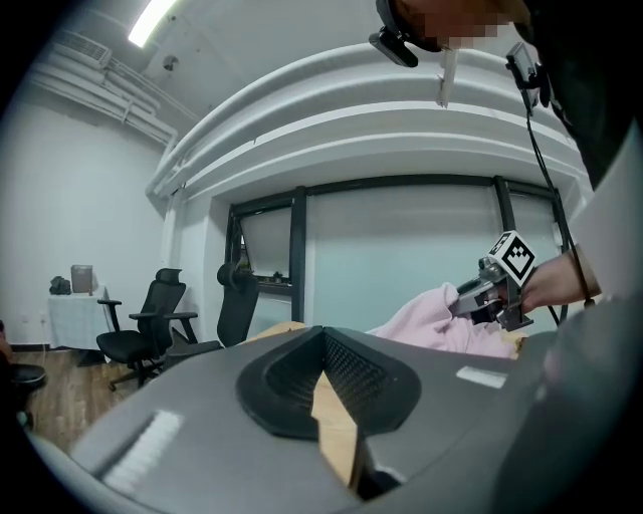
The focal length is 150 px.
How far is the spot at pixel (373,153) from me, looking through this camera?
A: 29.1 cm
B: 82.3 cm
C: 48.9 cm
B
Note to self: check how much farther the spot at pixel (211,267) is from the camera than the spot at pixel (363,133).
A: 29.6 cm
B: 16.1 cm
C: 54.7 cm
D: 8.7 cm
C
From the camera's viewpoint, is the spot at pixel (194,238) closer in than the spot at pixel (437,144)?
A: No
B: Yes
A
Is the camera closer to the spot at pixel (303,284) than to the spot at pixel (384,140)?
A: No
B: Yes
A
